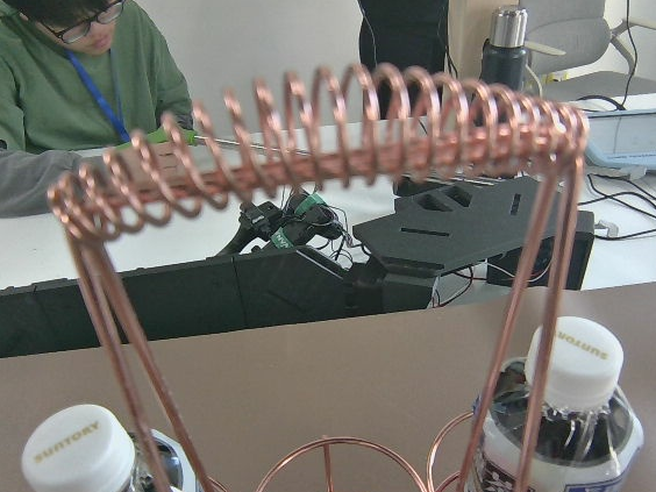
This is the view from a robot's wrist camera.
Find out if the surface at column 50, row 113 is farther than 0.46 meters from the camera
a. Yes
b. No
a.
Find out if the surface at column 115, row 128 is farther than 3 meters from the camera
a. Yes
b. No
b.
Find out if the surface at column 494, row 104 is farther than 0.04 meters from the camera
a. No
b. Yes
b.
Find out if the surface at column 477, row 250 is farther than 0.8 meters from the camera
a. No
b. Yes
a.
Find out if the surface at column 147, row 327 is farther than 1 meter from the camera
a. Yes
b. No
b.
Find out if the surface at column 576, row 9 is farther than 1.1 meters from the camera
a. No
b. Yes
b.
